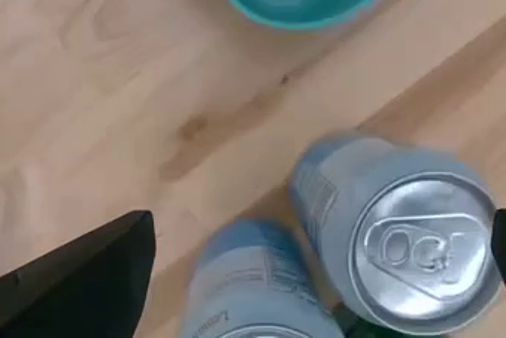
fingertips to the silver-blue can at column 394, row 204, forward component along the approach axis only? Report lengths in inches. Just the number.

2.0

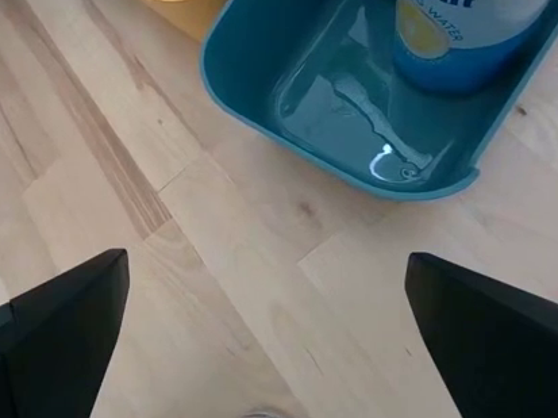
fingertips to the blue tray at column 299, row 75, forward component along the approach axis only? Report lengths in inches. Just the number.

7.8

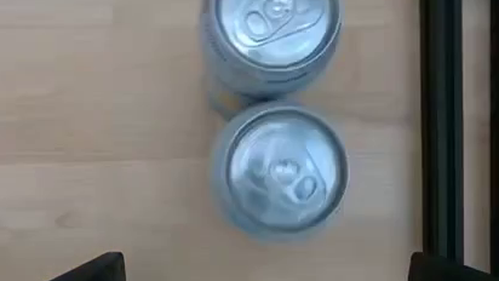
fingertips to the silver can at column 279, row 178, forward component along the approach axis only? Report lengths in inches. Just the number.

2.5

